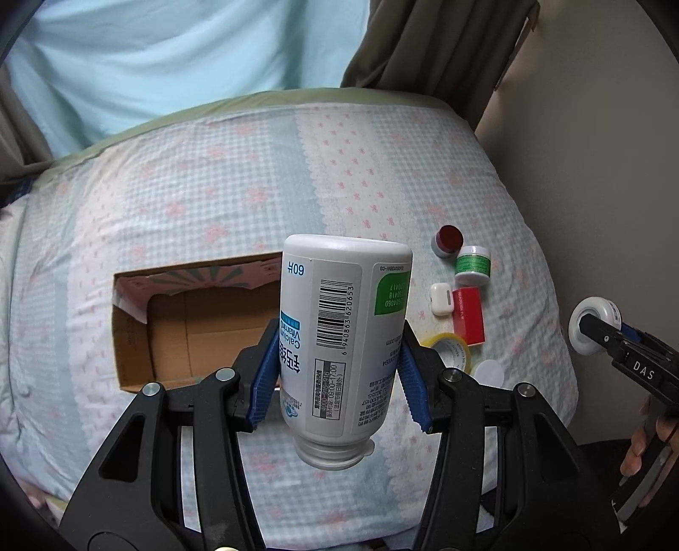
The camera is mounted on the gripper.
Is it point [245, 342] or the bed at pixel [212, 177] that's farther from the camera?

bed at pixel [212, 177]

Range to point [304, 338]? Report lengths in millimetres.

80

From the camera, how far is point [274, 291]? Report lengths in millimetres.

412

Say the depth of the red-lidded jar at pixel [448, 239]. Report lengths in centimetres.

45.4

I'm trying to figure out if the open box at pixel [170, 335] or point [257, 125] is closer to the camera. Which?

open box at pixel [170, 335]

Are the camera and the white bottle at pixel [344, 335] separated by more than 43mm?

Yes.

